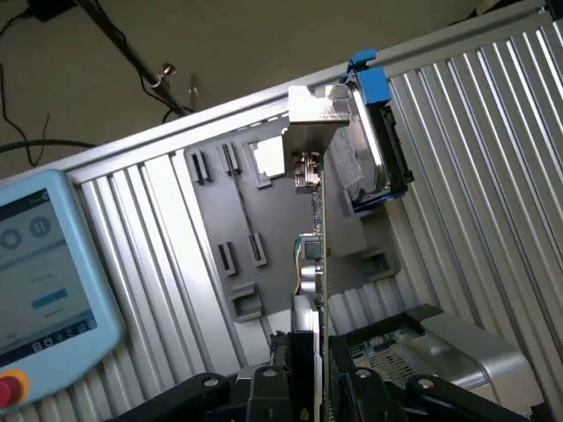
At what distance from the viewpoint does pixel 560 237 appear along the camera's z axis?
1.361 ft

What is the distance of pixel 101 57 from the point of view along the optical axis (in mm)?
1320

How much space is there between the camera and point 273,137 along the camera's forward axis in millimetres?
408

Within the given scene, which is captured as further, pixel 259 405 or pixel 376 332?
pixel 376 332

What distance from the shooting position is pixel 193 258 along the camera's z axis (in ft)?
1.347

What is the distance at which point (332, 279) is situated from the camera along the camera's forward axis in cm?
40.5

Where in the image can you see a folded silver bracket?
(318, 114)

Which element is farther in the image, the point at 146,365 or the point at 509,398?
the point at 146,365

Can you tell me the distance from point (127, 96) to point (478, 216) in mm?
1288

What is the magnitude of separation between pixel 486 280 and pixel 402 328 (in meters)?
0.122

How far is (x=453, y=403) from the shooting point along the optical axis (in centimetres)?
8.4

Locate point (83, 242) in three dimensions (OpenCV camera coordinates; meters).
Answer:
(-0.215, 0.030, 0.373)

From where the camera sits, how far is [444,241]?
16.32 inches

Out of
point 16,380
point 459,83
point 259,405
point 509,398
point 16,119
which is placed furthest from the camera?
point 16,119

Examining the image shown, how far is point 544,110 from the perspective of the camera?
42.7 centimetres

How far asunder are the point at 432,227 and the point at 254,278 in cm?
22.1

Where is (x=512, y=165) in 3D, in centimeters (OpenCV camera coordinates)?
(28.4, -6.1, 42.1)

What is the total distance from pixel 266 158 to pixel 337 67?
15.0 cm
